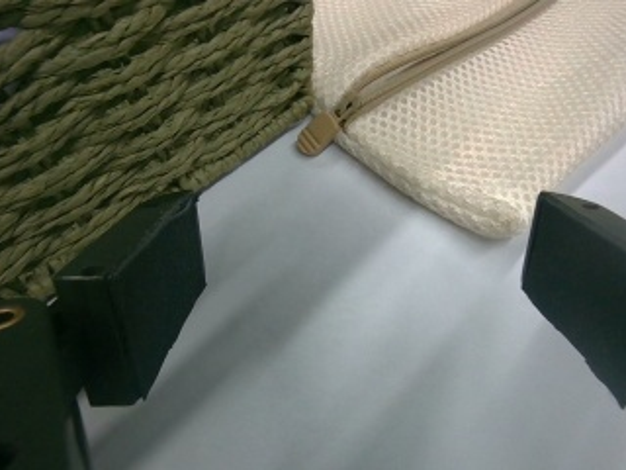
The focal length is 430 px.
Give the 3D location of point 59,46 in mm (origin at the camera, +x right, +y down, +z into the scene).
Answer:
(-52, -39, 89)

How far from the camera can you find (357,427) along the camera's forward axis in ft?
0.354

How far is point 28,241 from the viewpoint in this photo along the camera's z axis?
10.9 cm

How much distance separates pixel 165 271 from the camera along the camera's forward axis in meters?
0.082

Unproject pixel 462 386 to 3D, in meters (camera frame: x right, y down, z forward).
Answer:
(0.041, 0.041, 0.113)

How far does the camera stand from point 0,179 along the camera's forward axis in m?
0.095

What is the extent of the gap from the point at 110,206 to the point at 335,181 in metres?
0.071

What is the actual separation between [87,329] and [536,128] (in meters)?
0.156

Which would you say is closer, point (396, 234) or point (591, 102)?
point (396, 234)

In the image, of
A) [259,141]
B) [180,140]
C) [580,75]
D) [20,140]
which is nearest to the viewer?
[20,140]

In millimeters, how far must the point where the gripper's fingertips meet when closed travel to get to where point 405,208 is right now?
43

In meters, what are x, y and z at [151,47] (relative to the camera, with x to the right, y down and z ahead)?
(-0.038, -0.045, 0.103)

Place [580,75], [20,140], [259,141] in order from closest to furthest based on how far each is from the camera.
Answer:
[20,140], [259,141], [580,75]

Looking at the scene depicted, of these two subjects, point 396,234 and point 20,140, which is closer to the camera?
point 20,140

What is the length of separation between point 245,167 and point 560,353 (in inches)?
4.59

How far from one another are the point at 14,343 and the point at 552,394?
0.400 feet

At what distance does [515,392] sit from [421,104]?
0.104m

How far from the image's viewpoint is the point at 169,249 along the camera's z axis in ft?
0.275

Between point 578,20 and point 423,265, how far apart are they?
152 millimetres

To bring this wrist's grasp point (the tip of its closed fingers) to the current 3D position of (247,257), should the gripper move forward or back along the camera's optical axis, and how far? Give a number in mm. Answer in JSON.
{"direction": "forward", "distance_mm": 27}

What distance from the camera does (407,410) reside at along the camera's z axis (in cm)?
11.0

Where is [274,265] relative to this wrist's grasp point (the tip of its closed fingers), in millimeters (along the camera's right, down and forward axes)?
(-22, 14, 25)

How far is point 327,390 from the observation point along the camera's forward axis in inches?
4.44

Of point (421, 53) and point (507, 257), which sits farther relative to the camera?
point (421, 53)

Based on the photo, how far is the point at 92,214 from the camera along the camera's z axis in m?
0.119

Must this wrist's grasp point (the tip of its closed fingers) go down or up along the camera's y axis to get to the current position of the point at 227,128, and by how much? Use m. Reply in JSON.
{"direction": "up", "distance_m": 0.030}

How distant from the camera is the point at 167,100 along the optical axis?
0.371ft
